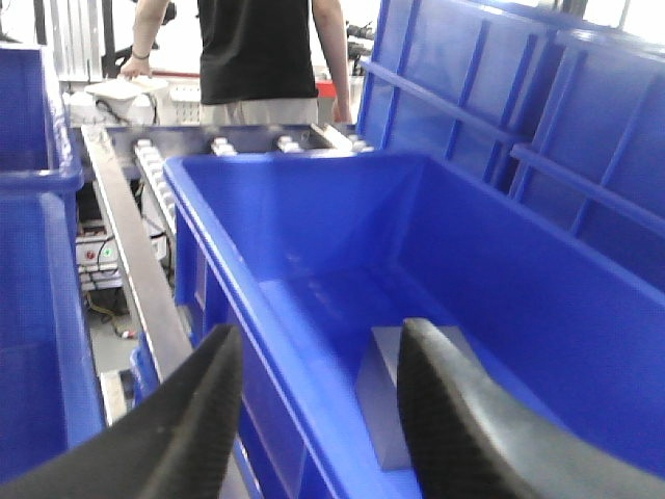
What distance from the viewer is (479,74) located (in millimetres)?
860

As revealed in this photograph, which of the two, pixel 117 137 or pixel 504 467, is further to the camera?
pixel 117 137

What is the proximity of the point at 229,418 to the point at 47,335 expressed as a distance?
476 millimetres

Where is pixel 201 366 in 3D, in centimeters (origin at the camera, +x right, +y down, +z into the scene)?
(-2.1, 2.5, 9.1)

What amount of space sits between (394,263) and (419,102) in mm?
411

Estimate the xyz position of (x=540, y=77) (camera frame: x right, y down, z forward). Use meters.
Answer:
(0.320, -0.218, 0.752)

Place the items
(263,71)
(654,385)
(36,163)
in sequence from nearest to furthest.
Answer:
(654,385)
(36,163)
(263,71)

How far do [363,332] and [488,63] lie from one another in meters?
0.506

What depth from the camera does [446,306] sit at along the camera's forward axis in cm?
66.8

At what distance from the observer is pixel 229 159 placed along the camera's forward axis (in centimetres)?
55.6

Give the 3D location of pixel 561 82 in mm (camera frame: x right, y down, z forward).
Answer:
(325, -195, 698)

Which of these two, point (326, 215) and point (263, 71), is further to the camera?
point (263, 71)

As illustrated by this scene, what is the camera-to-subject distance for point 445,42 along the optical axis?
0.931 meters

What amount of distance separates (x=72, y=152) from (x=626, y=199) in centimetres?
64.1

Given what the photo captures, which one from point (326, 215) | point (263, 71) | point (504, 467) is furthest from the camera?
point (263, 71)

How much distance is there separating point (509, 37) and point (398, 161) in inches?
12.25

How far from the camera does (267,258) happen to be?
25.09 inches

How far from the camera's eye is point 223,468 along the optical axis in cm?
10.6

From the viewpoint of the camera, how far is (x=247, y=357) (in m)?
0.401

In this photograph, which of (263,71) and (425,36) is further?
(263,71)

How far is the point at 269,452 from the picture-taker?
15.18 inches

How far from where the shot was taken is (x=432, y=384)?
9.8 cm

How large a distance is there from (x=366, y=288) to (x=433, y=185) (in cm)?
16.2
